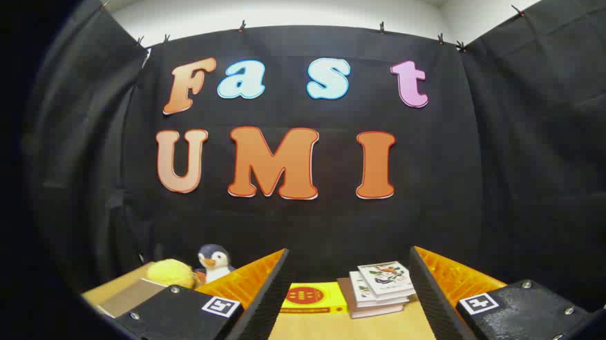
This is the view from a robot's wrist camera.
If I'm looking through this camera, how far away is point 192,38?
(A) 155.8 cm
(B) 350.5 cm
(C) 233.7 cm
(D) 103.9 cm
(D)
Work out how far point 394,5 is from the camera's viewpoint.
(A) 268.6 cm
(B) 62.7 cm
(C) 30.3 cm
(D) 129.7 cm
(D)
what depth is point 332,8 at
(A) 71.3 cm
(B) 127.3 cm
(B)
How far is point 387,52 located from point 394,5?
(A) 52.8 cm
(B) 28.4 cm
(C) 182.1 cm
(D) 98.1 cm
(D)
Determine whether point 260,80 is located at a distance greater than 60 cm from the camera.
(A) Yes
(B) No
(A)
